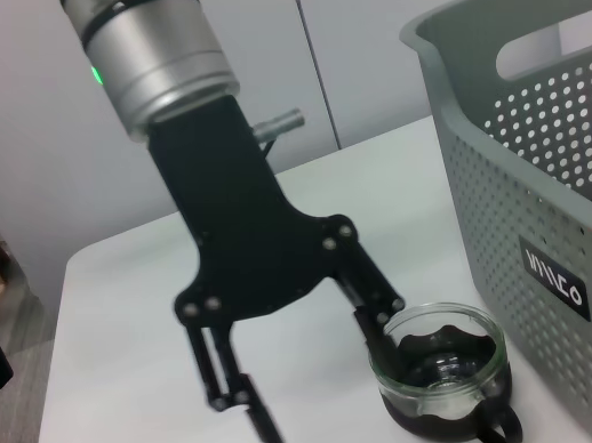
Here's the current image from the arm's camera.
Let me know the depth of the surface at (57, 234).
About 31.5 in.

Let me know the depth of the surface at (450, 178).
About 17.0 in.

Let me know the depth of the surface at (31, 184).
About 30.3 in.

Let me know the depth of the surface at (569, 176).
About 20.0 in.

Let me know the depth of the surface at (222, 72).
About 12.3 in.

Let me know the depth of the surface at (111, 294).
About 25.9 in.

